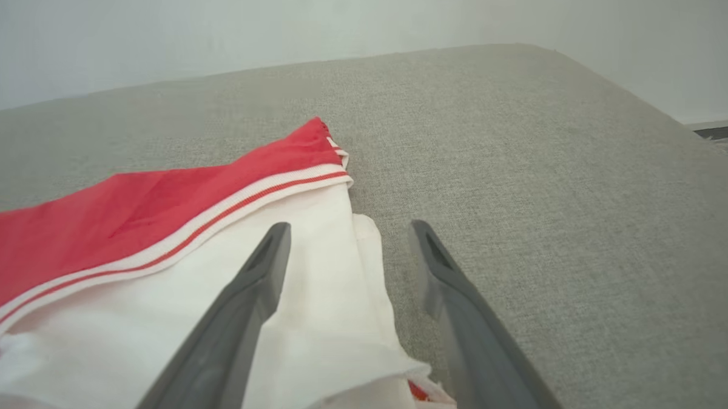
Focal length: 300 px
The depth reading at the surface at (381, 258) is 14.2 cm.
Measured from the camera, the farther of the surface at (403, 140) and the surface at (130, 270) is the surface at (403, 140).
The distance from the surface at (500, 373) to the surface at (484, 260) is 9.1 cm.
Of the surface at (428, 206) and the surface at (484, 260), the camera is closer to the surface at (484, 260).
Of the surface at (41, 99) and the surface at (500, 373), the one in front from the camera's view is the surface at (500, 373).
